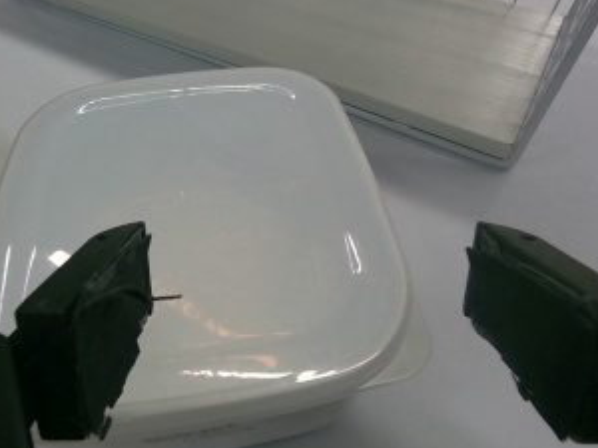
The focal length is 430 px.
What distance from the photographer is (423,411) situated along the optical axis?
15.6cm

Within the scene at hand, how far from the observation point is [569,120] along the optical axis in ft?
0.851

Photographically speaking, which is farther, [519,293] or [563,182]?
[563,182]

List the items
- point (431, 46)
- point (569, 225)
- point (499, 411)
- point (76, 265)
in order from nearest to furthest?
1. point (76, 265)
2. point (499, 411)
3. point (569, 225)
4. point (431, 46)

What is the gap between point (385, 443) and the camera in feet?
0.490

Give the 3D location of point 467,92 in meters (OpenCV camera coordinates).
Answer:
(0.093, -0.073, 0.246)

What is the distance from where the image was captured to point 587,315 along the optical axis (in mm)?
67

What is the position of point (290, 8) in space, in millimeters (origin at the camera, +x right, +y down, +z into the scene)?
(-7, -150, 300)

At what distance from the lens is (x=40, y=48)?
291mm

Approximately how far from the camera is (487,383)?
0.164 meters

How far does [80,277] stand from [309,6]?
28.8 cm

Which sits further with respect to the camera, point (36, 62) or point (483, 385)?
point (36, 62)

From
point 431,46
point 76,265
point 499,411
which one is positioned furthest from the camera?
point 431,46

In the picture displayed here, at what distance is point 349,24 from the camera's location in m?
0.288

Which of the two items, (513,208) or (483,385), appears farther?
(513,208)

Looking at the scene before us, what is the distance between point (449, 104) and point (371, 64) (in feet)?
0.174

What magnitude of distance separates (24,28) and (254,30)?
17.7 centimetres

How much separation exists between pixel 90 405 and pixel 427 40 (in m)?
0.283

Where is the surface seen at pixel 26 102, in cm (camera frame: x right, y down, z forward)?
(-16.8, -7.5, 25.5)

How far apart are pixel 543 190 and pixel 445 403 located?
0.413 ft

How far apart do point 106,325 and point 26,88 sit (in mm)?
263

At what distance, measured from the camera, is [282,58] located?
26.2 cm

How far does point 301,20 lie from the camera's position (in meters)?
0.290
